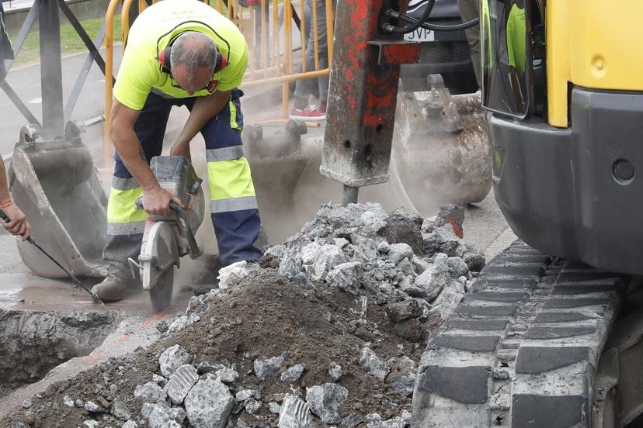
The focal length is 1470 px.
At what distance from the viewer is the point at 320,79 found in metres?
12.3

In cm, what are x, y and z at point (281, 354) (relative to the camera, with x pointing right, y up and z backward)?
(-15, -51, -543)

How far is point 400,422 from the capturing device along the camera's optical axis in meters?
5.21

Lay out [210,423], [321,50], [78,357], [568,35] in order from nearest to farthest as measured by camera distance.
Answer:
[568,35], [210,423], [78,357], [321,50]

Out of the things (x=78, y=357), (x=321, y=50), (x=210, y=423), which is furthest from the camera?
(x=321, y=50)

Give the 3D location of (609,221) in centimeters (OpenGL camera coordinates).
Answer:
(80, -2, -414)

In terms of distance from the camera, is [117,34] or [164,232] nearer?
[164,232]

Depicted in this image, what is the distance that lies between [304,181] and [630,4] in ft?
15.7

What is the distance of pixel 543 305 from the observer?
4.41 metres

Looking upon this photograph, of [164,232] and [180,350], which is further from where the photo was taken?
[164,232]

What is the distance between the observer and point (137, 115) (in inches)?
276

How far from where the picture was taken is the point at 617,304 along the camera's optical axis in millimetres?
4394

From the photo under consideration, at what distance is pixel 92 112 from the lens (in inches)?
417

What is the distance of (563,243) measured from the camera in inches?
169

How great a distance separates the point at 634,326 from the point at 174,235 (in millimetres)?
3052

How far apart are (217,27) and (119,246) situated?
4.09ft

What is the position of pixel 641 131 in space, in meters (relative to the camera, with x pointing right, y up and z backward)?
(0.87, 0.23, -4.02)

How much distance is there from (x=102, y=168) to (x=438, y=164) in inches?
84.4

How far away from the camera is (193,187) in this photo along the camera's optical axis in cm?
736

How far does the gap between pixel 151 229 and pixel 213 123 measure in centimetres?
73

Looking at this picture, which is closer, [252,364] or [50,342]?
[252,364]

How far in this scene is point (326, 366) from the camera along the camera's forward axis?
544 cm

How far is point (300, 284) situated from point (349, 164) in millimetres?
1205
